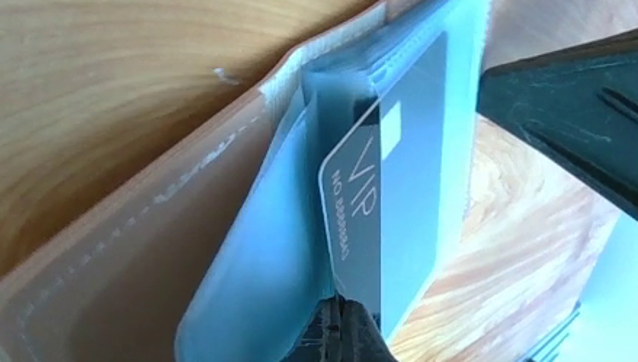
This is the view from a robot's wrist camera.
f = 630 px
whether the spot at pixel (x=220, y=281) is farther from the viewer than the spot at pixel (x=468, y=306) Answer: No.
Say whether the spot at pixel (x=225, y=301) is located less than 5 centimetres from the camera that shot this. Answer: No.
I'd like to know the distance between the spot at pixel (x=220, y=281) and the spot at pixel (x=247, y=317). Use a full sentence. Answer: Between the spot at pixel (x=220, y=281) and the spot at pixel (x=247, y=317), the distance is 1.3 centimetres.
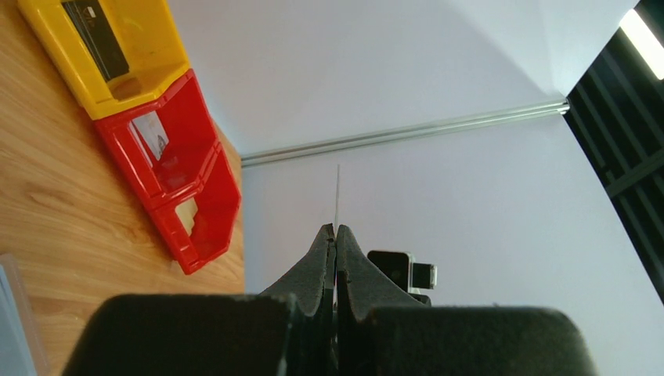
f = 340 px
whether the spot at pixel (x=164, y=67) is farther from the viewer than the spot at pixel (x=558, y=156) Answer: No.
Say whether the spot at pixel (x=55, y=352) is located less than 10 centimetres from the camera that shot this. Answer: No.
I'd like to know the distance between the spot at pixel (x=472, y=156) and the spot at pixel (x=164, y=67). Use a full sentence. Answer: Between the spot at pixel (x=472, y=156) and the spot at pixel (x=164, y=67), the distance is 77.2 centimetres.
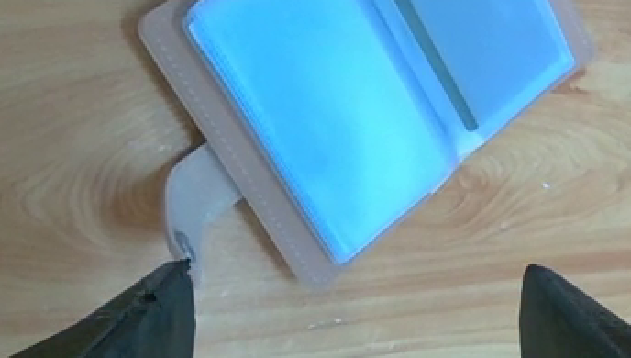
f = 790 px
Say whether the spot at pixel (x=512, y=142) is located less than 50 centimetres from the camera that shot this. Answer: Yes.
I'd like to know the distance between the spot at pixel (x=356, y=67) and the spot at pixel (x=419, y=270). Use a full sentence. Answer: Between the spot at pixel (x=356, y=67) and the spot at pixel (x=419, y=270), the distance is 8.2 centimetres.
